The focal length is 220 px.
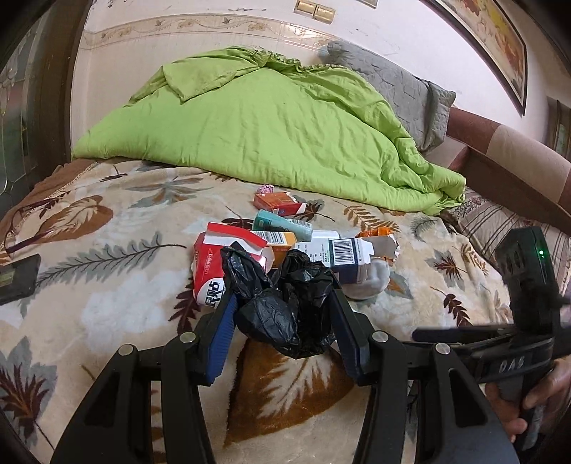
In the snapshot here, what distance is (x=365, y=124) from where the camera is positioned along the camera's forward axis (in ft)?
2.166

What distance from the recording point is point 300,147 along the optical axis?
557 millimetres

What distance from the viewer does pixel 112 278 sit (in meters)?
0.186

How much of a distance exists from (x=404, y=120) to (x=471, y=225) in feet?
1.733

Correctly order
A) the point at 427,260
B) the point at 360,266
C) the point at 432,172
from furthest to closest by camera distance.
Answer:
the point at 432,172
the point at 427,260
the point at 360,266

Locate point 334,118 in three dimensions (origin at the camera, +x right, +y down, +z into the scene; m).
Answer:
(0.157, -0.378, 0.611)

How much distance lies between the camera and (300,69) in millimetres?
671

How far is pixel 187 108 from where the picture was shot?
1.453 ft

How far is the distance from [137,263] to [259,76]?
0.618 m

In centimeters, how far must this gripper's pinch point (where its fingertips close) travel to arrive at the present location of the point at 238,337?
8.7

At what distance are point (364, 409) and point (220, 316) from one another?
0.159 metres

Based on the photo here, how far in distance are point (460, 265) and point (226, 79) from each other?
789 millimetres

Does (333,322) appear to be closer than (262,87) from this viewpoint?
Yes

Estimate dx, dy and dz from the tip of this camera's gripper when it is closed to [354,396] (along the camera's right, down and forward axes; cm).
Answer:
(6.2, 10.6, 1.9)

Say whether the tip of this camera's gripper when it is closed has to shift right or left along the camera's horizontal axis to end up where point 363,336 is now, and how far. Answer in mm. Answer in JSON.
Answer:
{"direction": "right", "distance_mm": 31}

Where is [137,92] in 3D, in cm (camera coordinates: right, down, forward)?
(-52.7, -51.9, 52.2)

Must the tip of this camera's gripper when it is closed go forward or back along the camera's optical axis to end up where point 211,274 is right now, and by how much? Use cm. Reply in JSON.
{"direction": "forward", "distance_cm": 7.0}

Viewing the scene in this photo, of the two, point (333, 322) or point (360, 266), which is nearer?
point (333, 322)

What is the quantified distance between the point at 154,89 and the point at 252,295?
2.385 ft

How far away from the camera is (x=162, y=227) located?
0.264m

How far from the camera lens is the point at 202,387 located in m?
0.132

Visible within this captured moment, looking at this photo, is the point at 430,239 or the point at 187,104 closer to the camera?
the point at 187,104

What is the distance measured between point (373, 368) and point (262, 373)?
12.7 centimetres

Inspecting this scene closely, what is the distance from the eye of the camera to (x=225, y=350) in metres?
0.082

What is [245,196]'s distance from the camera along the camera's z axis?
0.429 metres

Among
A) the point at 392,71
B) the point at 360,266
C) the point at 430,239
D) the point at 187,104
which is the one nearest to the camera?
the point at 360,266

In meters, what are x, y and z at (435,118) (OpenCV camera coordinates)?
(0.693, -0.549, 0.722)
